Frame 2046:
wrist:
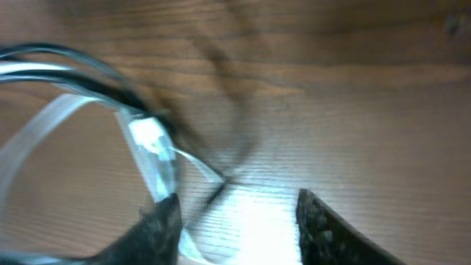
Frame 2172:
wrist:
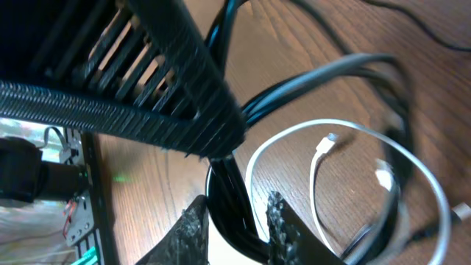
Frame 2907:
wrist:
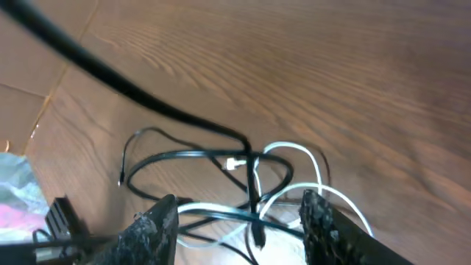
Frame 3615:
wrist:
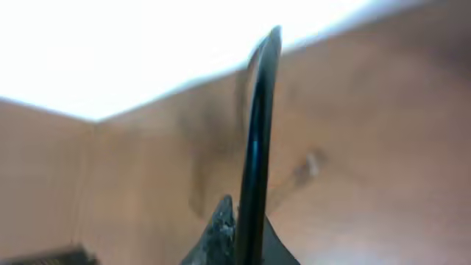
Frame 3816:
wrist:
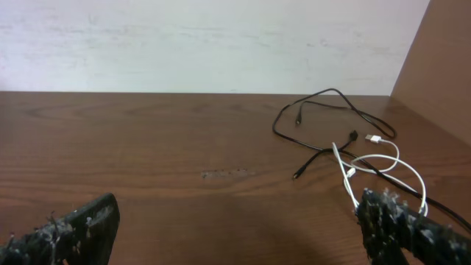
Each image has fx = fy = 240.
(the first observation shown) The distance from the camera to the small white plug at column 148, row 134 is 9.7 inches.
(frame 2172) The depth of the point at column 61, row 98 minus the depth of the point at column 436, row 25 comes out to -7.5 inches.
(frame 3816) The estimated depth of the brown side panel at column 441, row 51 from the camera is 21.1 inches.
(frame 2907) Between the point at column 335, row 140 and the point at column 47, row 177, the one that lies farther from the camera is the point at column 47, row 177.
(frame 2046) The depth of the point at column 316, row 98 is 7.8 inches.
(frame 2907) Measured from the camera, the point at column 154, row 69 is 20.3 inches away.
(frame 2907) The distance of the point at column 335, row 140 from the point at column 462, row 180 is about 4.6 inches.
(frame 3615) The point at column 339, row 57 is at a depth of 14.4 inches.
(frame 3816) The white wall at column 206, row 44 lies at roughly 22.0 inches from the camera.
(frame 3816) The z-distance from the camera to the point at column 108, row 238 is 3.4 inches.
